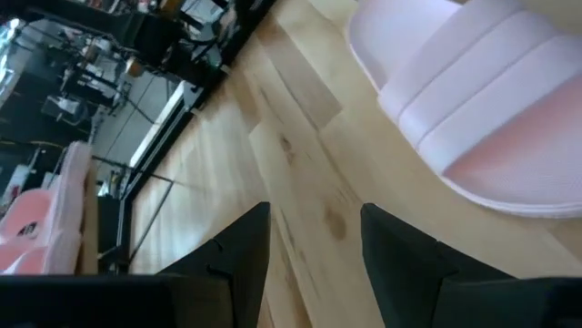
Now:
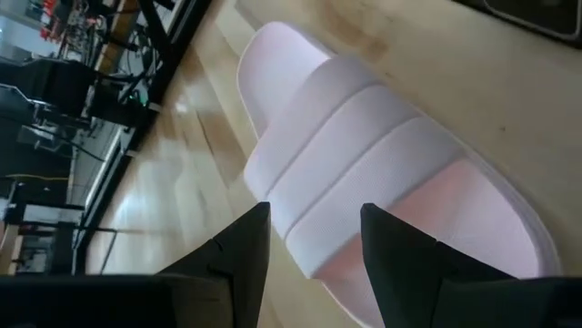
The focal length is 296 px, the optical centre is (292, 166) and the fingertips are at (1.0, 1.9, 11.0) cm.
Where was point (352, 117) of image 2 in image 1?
[501, 39]
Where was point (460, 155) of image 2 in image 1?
out of view
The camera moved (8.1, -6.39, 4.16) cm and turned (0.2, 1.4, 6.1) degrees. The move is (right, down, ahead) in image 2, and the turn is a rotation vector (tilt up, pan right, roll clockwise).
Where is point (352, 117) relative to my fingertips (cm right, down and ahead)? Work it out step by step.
Same point in image 1: (501, 39)
Lens distortion: small
Corrected for the turn = (501, 39) rotated by (-0.2, -1.4, -6.1) degrees = (476, 22)
Parallax in x = 476 − 352 = 124 px
Pixels from centre = 476 − 292 = 184 px
Depth = (focal length × move right − pixels from centre × move ahead) / parallax = (296 × 8.1 − 184 × 4.16) / 124 = (2397.6 − 765.44) / 124 = 1632.16 / 124 = 13.2 cm
Right of the camera = (x − centre x) × depth / focal length = (352 − 292) × 13.2 / 296 = 2.7 cm
Down from the camera = (y − centre y) × depth / focal length = (117 − 166) × 13.2 / 296 = -2.2 cm
From the fingertips = (right, down, depth) − fingertips = (2.7, -2.2, 13.2) − (1.0, 1.9, 11.0) = (1.7, -4.1, 2.2) cm
Between the fingers? no
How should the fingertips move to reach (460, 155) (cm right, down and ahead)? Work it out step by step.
Same point in image 1: out of view, so can't triangulate
Estimated depth ≈ 11.2 cm
Right of the camera = (x − centre x) × depth / focal length = (460 − 292) × 11.2 / 296 = 6.4 cm
Down from the camera = (y − centre y) × depth / focal length = (155 − 166) × 11.2 / 296 = -0.4 cm
From the fingertips = (right, down, depth) − fingertips = (6.4, -0.4, 11.2) − (1.0, 1.9, 11.0) = (5.4, -2.3, 0.2) cm
Between the fingers? no
